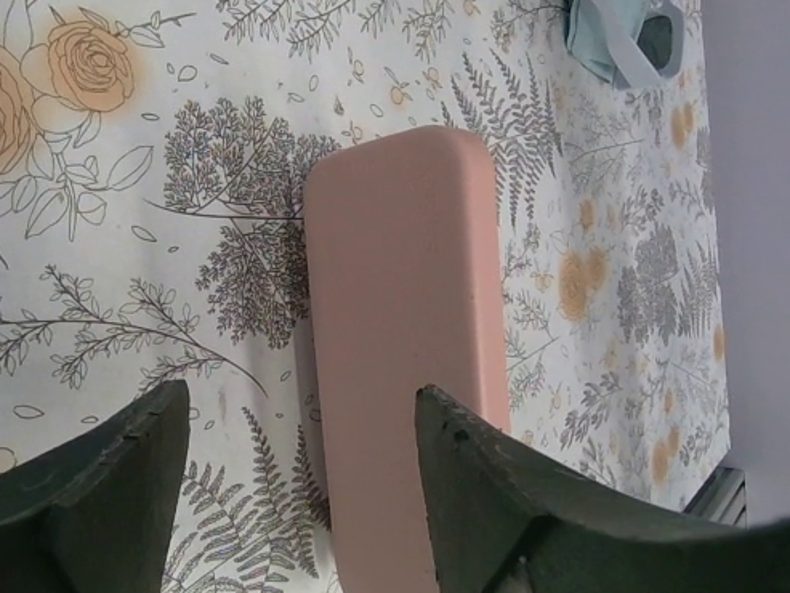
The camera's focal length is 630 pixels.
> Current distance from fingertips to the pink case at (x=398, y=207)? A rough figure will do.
70 millimetres
